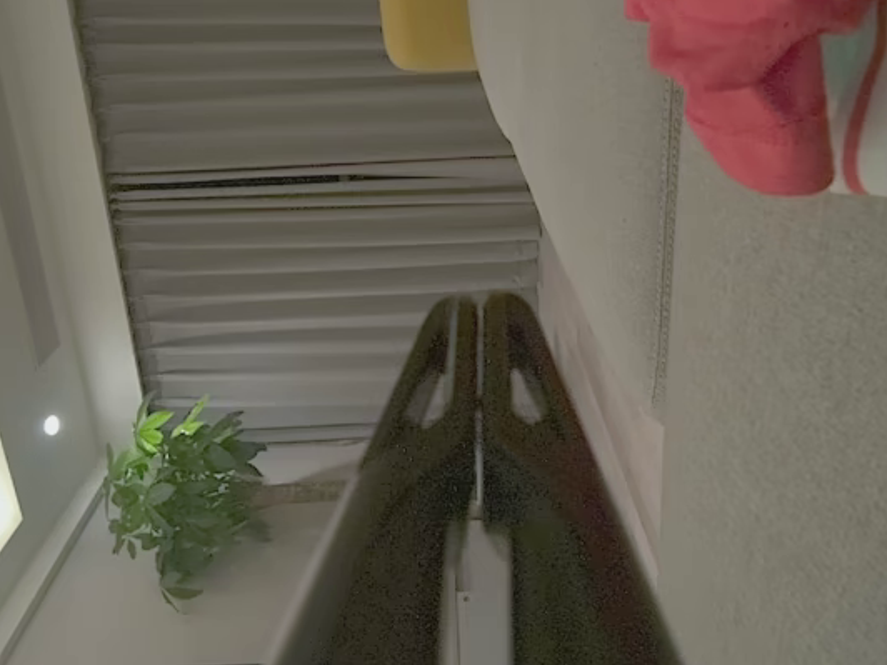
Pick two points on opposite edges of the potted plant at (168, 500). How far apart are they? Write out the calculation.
True size ≈ 75.3 cm
Endpoints: (114, 546), (244, 437)
Apparent size = √((244 − 114)² + (546 − 437)²) = 170 px
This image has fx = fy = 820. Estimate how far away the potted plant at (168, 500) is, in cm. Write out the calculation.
Distance = focal length × true size ÷ apparent size = 820 × 75.3 ÷ 170 = 363.2 cm
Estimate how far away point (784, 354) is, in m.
0.259
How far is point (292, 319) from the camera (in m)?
4.107
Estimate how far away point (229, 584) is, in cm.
340.1
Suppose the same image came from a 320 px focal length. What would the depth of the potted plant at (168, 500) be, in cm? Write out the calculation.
Distance = focal length × true size ÷ apparent size = 320 × 75.3 ÷ 170 = 141.7 cm
